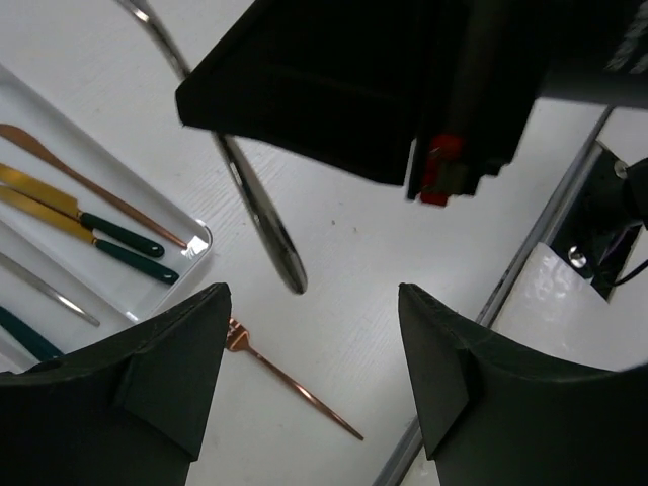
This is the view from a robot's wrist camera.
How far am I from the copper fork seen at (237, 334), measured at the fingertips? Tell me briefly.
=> roughly 27.0 centimeters
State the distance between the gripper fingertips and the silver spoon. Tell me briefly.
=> Around 42.6 centimeters to the silver spoon.
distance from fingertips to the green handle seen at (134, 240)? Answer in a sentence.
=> I estimate 29.0 centimeters.
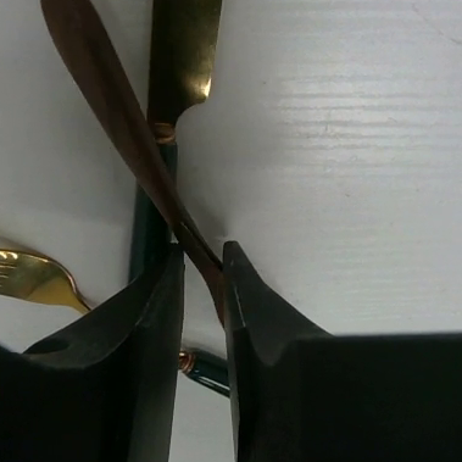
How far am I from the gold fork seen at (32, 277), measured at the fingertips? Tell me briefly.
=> roughly 6.0 centimeters
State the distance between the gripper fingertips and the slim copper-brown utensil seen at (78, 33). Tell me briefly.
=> Around 7.3 centimeters to the slim copper-brown utensil seen at (78, 33).
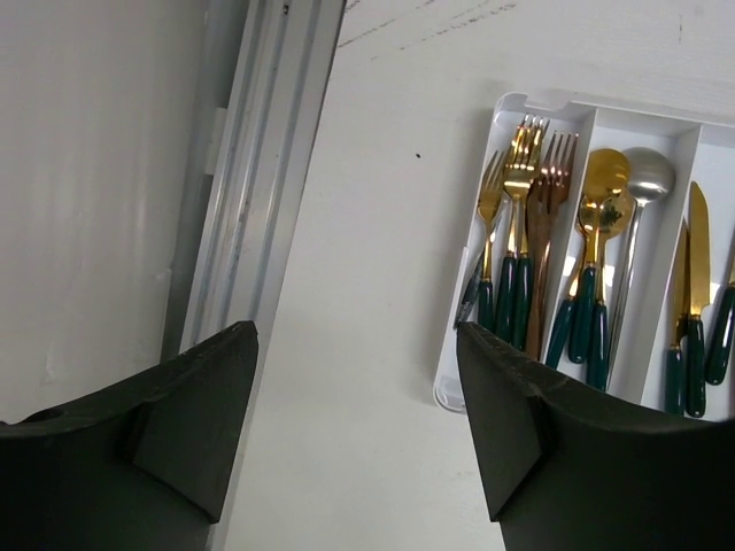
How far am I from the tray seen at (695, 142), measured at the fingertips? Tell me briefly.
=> roughly 36.1 centimeters
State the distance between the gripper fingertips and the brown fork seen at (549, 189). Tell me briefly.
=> Around 29.7 centimeters to the brown fork seen at (549, 189).
